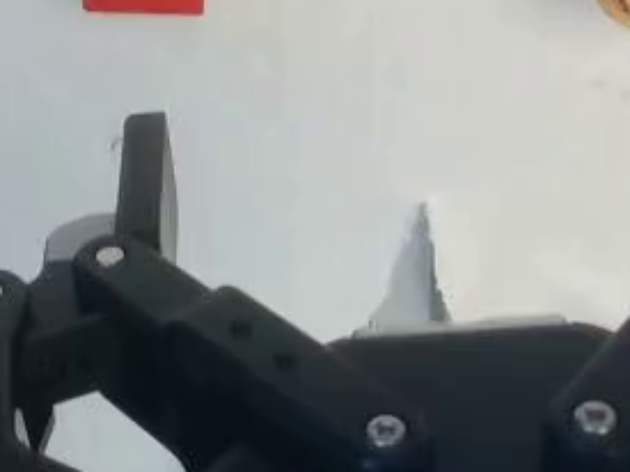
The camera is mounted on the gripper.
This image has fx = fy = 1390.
Query: Nearer to camera: the spot at (489, 72), or the spot at (328, 328)?
Result: The spot at (489, 72) is closest.
Query: How far into the scene is the spot at (413, 218), counting from the camera?
Result: 70.8 cm.
Query: Find out if the spot at (95, 37) is farther than 87 cm from the camera
(yes/no)
Result: no
Query: Please tell me the depth of the spot at (227, 161) as seen from the camera.
Result: 67.8 cm.
Query: What's the range from the camera to the spot at (516, 230)?
Result: Roughly 71.6 cm from the viewpoint.
Query: Say how far the spot at (489, 72) is from the spot at (95, 37).
Result: 18.0 cm
